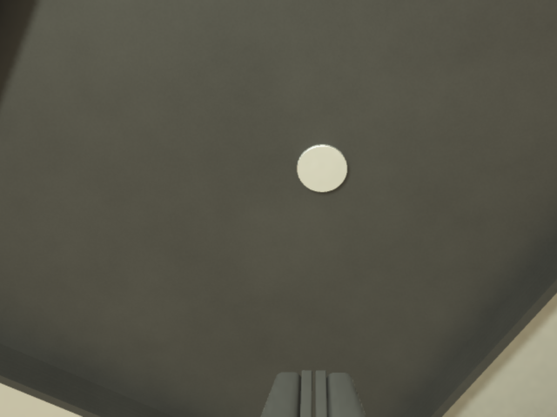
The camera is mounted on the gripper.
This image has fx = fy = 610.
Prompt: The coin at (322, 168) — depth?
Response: 24.6 cm

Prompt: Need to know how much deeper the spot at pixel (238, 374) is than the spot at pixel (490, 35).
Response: 7.7 cm

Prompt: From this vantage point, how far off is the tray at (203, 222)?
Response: 26.2 cm

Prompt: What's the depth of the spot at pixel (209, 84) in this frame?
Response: 23.5 cm

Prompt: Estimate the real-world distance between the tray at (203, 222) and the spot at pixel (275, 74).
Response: 7.1 cm

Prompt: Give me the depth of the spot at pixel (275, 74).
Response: 23.2 cm

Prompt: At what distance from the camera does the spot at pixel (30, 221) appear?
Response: 26.6 cm

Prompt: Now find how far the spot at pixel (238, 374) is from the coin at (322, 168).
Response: 11.6 cm

